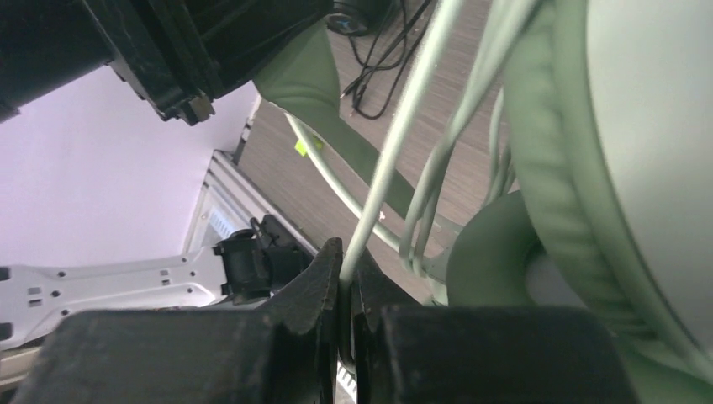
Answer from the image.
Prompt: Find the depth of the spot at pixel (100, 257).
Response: Approximately 0.679 m.

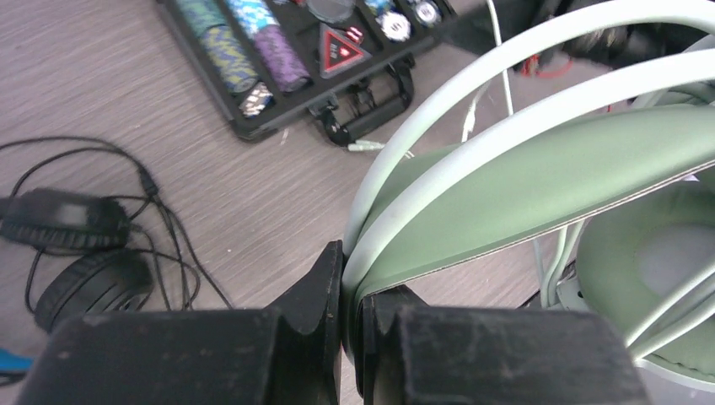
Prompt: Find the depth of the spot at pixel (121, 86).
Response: Approximately 0.441 m.

